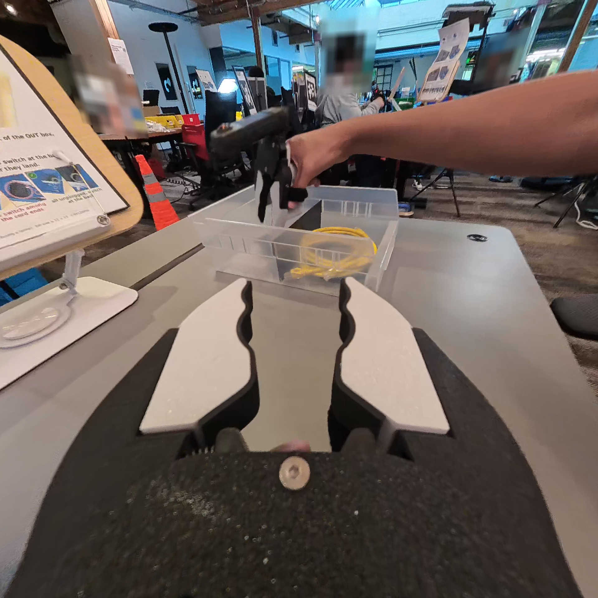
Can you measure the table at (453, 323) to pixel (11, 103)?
56.1 cm
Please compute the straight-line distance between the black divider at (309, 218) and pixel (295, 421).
34.2 cm
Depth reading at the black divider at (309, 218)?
45.3 cm
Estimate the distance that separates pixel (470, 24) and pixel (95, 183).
269.7 cm
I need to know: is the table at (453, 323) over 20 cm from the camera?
yep
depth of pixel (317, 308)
35.1 cm
